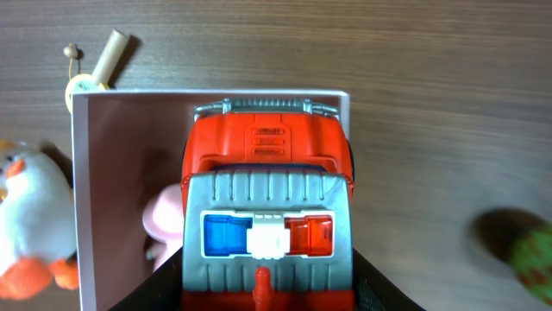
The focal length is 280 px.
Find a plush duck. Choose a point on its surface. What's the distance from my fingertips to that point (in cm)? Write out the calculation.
Where the fingertips would meet: at (272, 257), depth ≈ 9.5 cm
Plush duck: at (37, 211), depth ≈ 25.6 cm
Ahead = object depth − fingertip depth = 25.6 − 9.5 = 16.1 cm
Right of the fingertips ≈ -21.8 cm
Down from the fingertips ≈ 1.7 cm
Straight-line distance = √(ahead² + right² + down²) = √(16.1² + (-21.8)² + 1.7²) = 27.2 cm
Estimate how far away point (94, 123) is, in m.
0.212
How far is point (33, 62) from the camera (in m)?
0.303
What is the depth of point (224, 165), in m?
0.077
